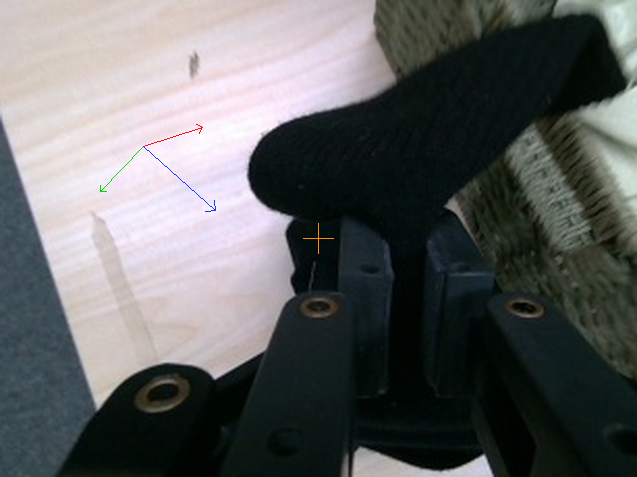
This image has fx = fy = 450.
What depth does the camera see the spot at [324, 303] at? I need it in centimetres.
7.9 centimeters
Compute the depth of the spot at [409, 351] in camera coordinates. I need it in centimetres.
10.0 centimeters
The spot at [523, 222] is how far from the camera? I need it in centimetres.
18.8 centimeters
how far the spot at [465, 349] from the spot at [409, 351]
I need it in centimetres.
1.8 centimeters
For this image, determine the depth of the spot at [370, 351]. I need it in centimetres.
8.6 centimeters
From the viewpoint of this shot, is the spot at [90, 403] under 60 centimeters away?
no
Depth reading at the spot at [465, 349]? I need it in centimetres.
8.4 centimeters
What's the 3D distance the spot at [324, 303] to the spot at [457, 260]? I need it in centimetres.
2.8 centimeters
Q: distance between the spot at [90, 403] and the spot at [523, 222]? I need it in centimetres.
89.6 centimeters
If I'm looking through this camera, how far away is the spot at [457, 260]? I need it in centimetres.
8.6 centimeters
